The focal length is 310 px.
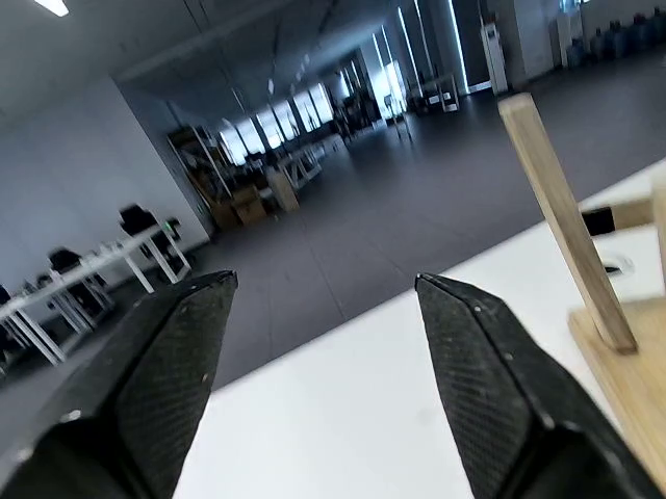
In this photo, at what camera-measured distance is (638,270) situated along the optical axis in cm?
36.0

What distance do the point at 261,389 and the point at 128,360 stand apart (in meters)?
0.445

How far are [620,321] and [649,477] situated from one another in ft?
0.936

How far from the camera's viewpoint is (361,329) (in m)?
0.483

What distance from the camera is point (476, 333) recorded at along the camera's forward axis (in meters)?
0.065

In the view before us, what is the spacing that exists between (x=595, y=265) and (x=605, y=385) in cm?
10.0

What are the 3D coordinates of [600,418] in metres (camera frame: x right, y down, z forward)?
(0.042, 0.024, 0.049)

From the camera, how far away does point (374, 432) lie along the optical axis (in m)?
0.332

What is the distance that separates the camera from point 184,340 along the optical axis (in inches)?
2.70

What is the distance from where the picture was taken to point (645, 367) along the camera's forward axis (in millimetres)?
248

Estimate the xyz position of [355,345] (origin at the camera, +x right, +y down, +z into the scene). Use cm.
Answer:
(3.2, 11.6, 45.6)

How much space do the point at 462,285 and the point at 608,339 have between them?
285 mm

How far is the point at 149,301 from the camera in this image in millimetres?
69

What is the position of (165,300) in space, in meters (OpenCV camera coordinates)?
(-0.037, 0.008, 0.069)

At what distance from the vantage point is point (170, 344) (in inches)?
2.50

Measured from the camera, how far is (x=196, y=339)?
0.243ft
